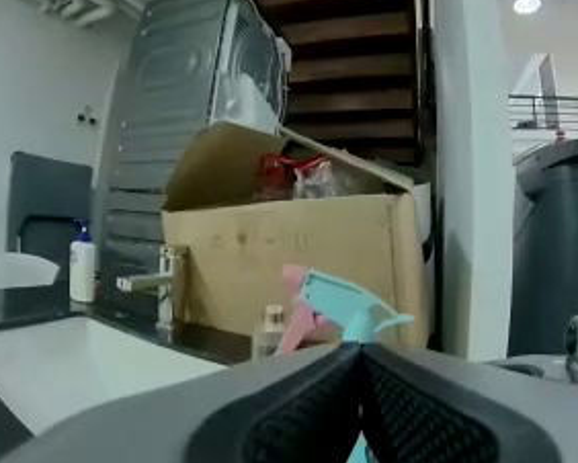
The 3D distance between point [80, 52] and point [99, 349] comes to 256.0 cm.
The 3D distance between point [474, 169] and point [494, 269] comes to 24.0 cm.
The 3D distance between point [425, 136] and point [499, 101] comes to 171.8 cm.
The camera sees point [80, 52] at a depth of 211.2 cm.
From the viewpoint of this photo, point [425, 136] is 215.5 cm away.
Relative to the camera, point [494, 269] sits at a depth of 60.1 cm.
Of point [244, 95] and point [99, 349], the one nearer the lens is point [99, 349].
